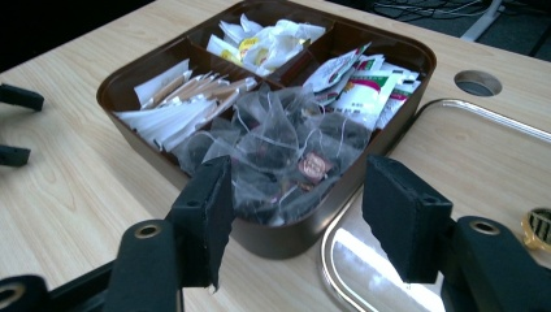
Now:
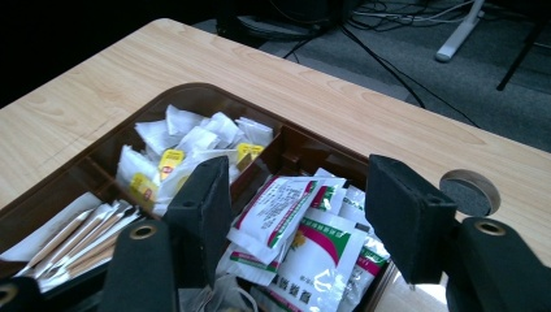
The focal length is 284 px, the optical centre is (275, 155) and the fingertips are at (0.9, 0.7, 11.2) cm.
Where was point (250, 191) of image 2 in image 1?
[305, 72]
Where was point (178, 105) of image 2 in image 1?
[248, 16]
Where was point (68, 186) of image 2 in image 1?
[173, 55]
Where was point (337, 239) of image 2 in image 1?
[379, 81]
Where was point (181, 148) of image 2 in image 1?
[256, 38]
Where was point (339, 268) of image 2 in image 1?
[381, 94]
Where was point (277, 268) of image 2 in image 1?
[334, 99]
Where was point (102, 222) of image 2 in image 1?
[198, 81]
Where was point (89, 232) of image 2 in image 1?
[190, 86]
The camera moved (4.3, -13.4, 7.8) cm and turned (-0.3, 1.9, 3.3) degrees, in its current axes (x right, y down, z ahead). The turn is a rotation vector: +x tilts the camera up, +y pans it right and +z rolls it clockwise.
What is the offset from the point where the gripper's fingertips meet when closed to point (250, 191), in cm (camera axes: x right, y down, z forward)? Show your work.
Match in image 1: (305, 72)
Lens distortion: small
Without the rotation = (305, 72) rotated by (0.3, -1.9, -3.3) degrees = (291, 69)
Parallax in y = 69 − 191 = -122 px
Pixels from centre = 69 − 155 = -86 px
Depth = (focal length × move down − pixels from centre × move ahead) ÷ parallax = (284 × (-13.4) − (-86) × 7.8) ÷ (-122) = (-3805.6 − (-670.8)) ÷ (-122) = -3134.8 ÷ (-122) = 25.7 cm
Right of the camera = (x − centre x) × depth ÷ focal length = (250 − 275) × 25.7 ÷ 284 = -2.3 cm
Down from the camera = (y − centre y) × depth ÷ focal length = (191 − 155) × 25.7 ÷ 284 = 3.3 cm
From the fingertips = (right, down, depth) − fingertips = (-2.3, 3.3, 25.7) − (0.9, 0.7, 11.2) = (-3.2, 2.6, 14.5) cm
Between the fingers? no
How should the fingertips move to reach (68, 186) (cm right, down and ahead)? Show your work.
Match in image 1: (173, 55)
Lens distortion: small
Without the rotation = (173, 55) rotated by (0.3, -1.9, -3.3) degrees = (156, 58)
Parallax in y = 58 − 186 = -128 px
Pixels from centre = 58 − 155 = -97 px
Depth = (focal length × move down − pixels from centre × move ahead) ÷ parallax = (284 × (-13.4) − (-97) × 7.8) ÷ (-128) = (-3805.6 − (-756.6)) ÷ (-128) = -3049 ÷ (-128) = 23.8 cm
Right of the camera ≈ -17.6 cm
Down from the camera ≈ 2.6 cm
From the fingertips = (right, down, depth) − fingertips = (-17.6, 2.6, 23.8) − (0.9, 0.7, 11.2) = (-18.5, 1.9, 12.6) cm
Between the fingers? no
